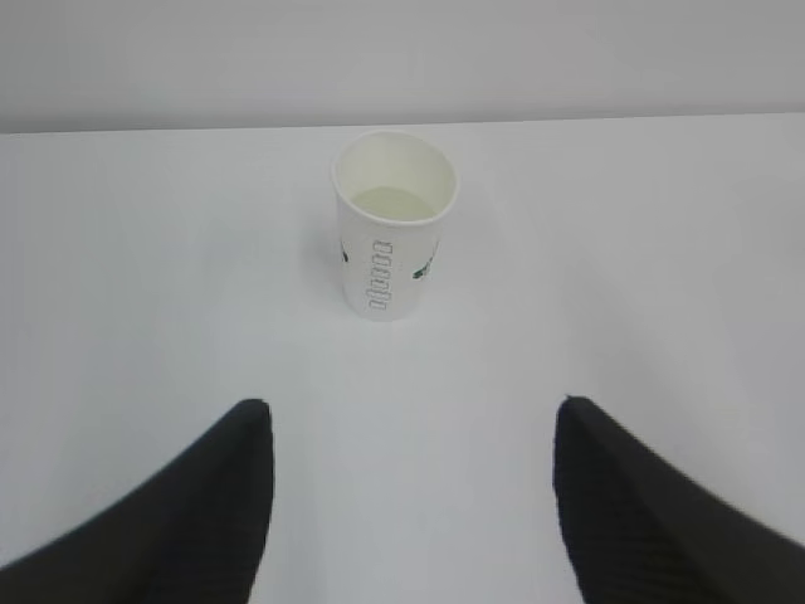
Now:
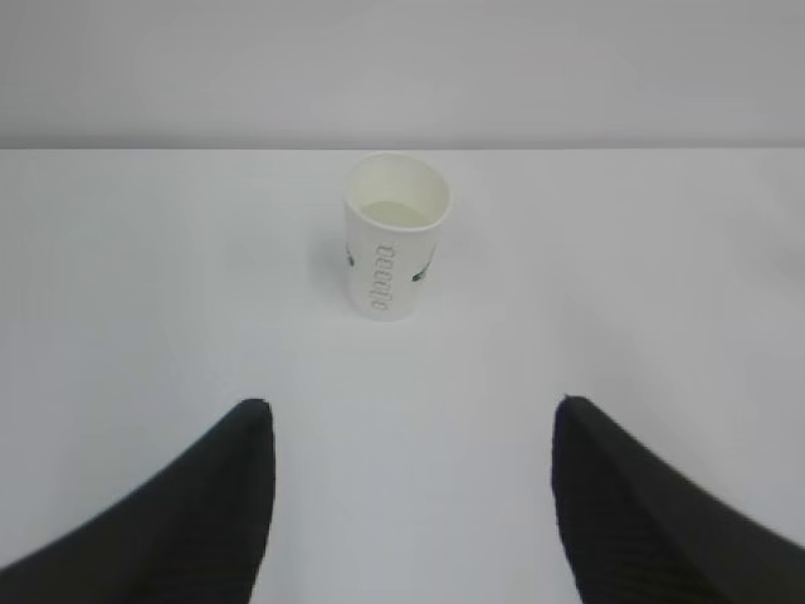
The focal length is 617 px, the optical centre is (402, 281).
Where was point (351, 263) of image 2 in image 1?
[345, 259]
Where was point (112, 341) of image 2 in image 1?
[79, 352]
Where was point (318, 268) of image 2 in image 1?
[311, 263]
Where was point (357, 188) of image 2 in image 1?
[350, 173]
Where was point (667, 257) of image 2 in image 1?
[697, 241]
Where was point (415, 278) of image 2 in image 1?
[417, 275]
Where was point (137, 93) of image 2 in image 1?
[107, 71]
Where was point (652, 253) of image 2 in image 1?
[680, 237]
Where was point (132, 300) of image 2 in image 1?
[102, 304]
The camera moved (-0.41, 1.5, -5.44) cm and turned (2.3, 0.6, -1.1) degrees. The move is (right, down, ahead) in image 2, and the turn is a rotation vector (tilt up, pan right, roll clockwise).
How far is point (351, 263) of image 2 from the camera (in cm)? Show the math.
Match in image 1: (345, 259)
Lens distortion: small
Without the rotation = (345, 259) rotated by (-2.3, -0.6, 1.1) degrees = (339, 283)
Disparity in y = 283 - 263 = 20 px
Pixels from centre = 283 - 281 = 2 px
Depth = (focal length × move down - pixels from centre × move ahead) / disparity = (617 × 1.5 - 2 × (-5.44)) / 20 = (925.5 - (-10.88)) / 20 = 936.38 / 20 = 46.8 cm
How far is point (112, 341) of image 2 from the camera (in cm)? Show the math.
Match in image 1: (79, 352)
Lens distortion: small
Without the rotation = (79, 352) rotated by (-2.3, -0.6, 1.1) degrees = (67, 371)
Disparity in x = 67 - 112 = -45 px
Pixels from centre = 67 - 402 = -335 px
Depth = (focal length × move right - pixels from centre × move ahead) / disparity = (617 × (-0.41) - (-335) × (-5.44)) / (-45) = (-252.97 - 1822.4) / (-45) = -2075.37 / (-45) = 46.1 cm
